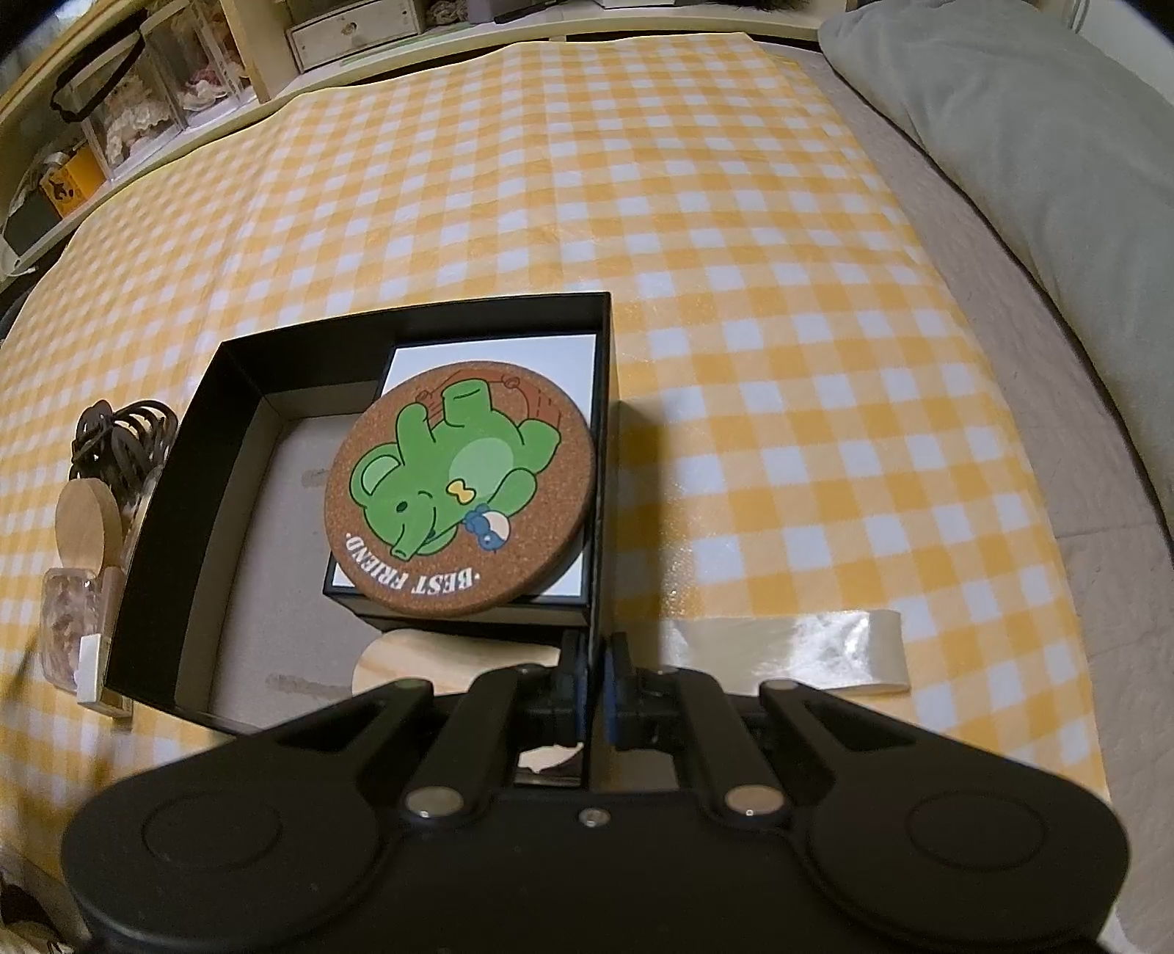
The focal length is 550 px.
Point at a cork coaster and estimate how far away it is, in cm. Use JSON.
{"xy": [458, 488], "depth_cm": 17.4}
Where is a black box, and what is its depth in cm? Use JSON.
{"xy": [213, 584], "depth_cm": 21.5}
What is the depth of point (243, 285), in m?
0.319
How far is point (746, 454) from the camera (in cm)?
23.8
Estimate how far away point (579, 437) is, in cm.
17.7
